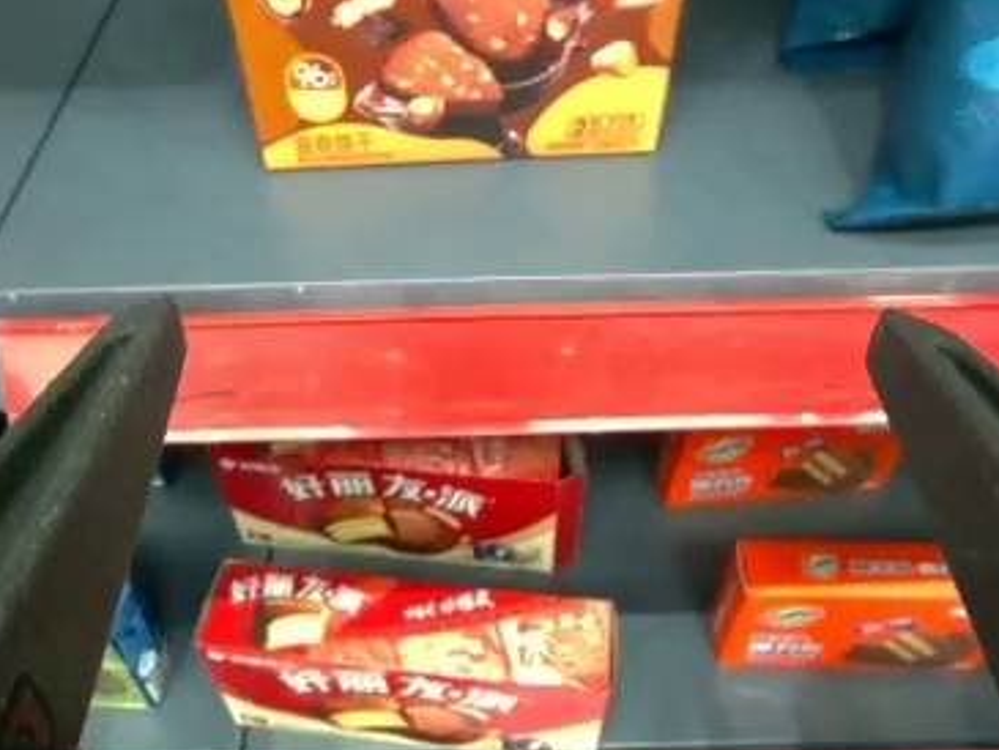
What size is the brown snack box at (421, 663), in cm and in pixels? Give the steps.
Physical span: about 23.2 cm
Edge pixels: (197, 639), (611, 684)
Apparent span = sqrt((611 - 197)^2 + (684 - 639)^2) = 416 px
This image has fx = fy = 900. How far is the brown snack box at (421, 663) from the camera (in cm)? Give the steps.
Depth = focal length * physical span / apparent span = 900 * 23.2 / 416 = 50.2 cm
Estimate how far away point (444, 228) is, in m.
0.282
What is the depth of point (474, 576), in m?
0.637
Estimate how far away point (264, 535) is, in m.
0.657
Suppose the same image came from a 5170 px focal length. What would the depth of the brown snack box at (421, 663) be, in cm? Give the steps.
Depth = focal length * physical span / apparent span = 5170 * 23.2 / 416 = 288.3 cm
